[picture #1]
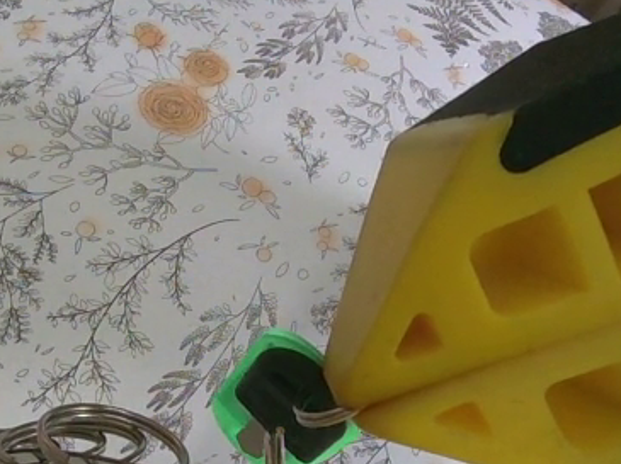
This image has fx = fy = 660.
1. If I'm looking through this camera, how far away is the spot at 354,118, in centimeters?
42.4 cm.
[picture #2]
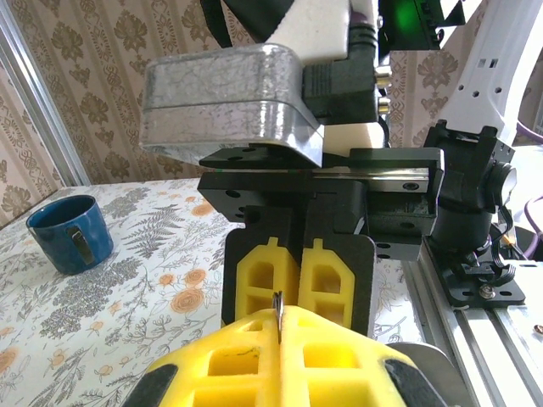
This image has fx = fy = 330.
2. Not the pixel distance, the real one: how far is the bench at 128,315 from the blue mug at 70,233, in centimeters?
13.8 cm.
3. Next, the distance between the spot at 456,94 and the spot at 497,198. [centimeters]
11.2 cm.
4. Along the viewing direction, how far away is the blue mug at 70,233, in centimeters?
42.8 cm.
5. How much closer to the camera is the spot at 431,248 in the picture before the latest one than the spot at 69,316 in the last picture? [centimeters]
32.5 cm.
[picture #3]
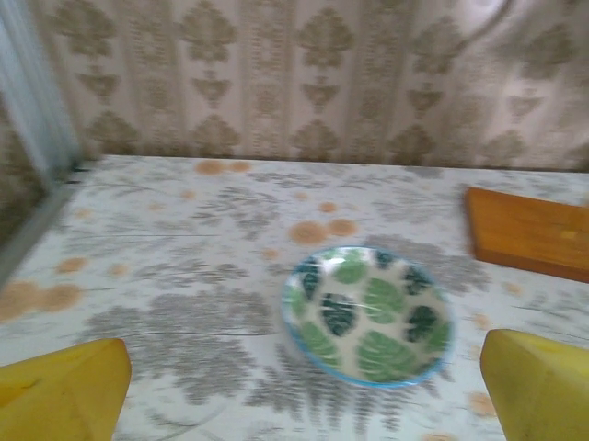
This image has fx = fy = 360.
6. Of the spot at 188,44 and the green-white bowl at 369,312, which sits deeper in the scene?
The spot at 188,44.
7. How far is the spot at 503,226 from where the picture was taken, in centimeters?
39.9 cm.
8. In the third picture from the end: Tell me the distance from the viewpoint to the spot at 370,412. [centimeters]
8.0 cm.
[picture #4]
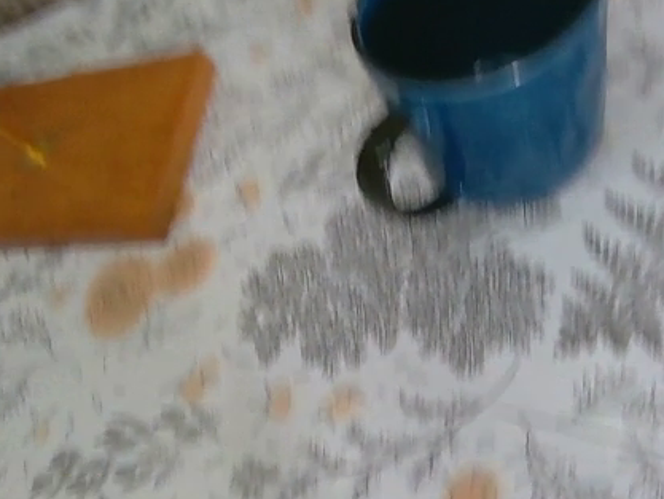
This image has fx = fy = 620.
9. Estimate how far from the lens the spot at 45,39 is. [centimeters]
49.0 cm.
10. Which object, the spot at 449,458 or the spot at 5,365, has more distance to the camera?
The spot at 5,365.
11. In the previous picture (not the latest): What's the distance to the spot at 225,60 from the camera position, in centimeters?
44.4 cm.
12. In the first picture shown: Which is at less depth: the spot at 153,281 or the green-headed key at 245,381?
The green-headed key at 245,381.
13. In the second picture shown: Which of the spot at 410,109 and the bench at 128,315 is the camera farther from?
The spot at 410,109.
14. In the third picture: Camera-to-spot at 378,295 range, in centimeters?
30.8 cm.
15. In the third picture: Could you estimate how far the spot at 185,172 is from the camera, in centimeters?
47.8 cm.
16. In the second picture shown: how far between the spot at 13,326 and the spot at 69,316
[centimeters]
6.8 cm.
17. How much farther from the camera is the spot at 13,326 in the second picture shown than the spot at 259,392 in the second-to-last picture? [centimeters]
13.6 cm.
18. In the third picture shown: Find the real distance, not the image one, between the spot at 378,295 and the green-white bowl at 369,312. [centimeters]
1.7 cm.
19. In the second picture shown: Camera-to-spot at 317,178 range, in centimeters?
13.0 cm.
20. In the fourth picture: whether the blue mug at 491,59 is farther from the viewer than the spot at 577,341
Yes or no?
Yes.
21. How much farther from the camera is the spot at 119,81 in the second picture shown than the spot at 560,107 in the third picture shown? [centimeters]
18.7 cm.
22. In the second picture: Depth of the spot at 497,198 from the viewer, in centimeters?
32.0 cm.
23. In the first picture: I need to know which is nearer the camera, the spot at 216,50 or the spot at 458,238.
The spot at 458,238.
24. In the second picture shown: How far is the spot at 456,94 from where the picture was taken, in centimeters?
33.4 cm.
